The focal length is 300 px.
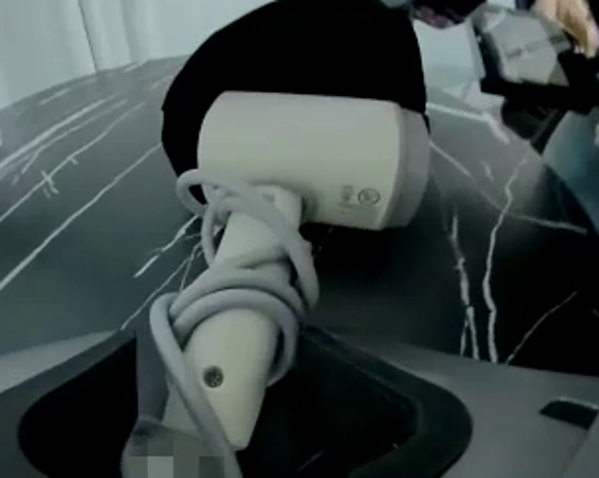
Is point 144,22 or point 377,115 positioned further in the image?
point 144,22

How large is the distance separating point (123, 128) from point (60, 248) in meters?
0.177

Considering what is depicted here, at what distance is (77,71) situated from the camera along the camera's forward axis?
0.529 metres

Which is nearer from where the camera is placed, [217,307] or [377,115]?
[217,307]

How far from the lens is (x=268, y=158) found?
128 millimetres

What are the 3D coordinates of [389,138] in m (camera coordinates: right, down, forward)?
(0.040, -0.041, 0.125)

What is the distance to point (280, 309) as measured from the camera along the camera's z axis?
3.80 inches

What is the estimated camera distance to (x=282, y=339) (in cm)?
9.9

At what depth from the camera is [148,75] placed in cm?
40.6

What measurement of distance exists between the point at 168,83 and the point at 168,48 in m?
0.581

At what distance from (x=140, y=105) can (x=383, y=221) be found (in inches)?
13.30

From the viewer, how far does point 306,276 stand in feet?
0.349

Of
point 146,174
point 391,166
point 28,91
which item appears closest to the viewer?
point 391,166

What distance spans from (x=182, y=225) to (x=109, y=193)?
76 mm

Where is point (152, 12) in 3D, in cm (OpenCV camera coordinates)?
(-34.7, -57.8, 55.6)

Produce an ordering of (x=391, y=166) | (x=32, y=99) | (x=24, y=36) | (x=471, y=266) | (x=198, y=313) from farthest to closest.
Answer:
(x=24, y=36) → (x=32, y=99) → (x=471, y=266) → (x=391, y=166) → (x=198, y=313)

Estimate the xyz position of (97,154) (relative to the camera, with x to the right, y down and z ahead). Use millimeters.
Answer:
(-192, -79, 234)

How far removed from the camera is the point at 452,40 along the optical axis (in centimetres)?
151.6

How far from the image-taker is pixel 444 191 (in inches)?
8.70

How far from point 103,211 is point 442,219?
23.6cm

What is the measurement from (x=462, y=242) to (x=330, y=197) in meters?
0.104

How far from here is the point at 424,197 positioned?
0.705 ft

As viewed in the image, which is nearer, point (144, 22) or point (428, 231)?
point (428, 231)
